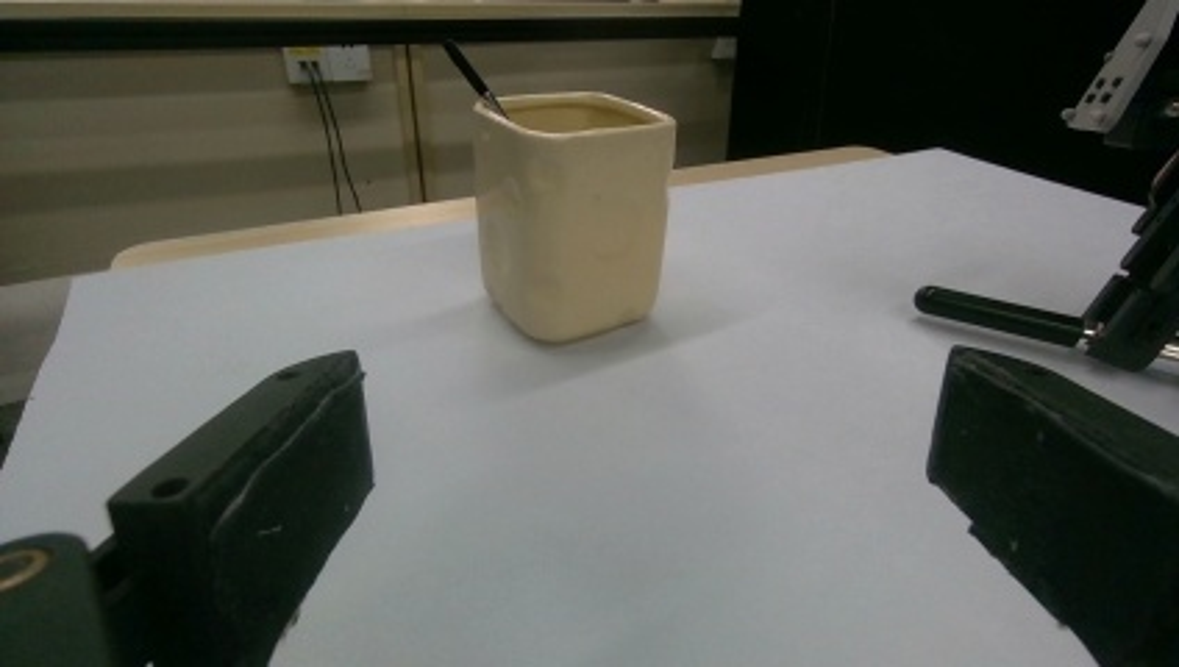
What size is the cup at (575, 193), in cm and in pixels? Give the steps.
Real span ≈ 13.5 cm
Endpoints: (575, 93), (575, 337)
Span in pixels = 337 - 93 = 244 px
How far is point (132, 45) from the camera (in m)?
0.864
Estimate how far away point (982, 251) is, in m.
0.441
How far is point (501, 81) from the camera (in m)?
1.489
